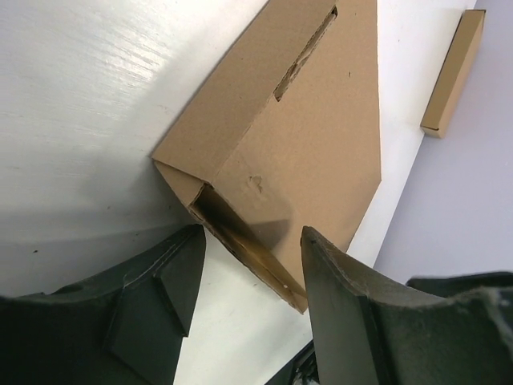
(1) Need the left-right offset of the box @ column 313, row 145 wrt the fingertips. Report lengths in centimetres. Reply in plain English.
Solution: The lateral shift required before the jaws line up with the box @ column 313, row 145 is 2.9 centimeters right.
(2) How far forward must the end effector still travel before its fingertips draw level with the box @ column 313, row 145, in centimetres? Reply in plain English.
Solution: The box @ column 313, row 145 lies ahead of the gripper tips, along the gripper axis, by 3.2 centimeters.
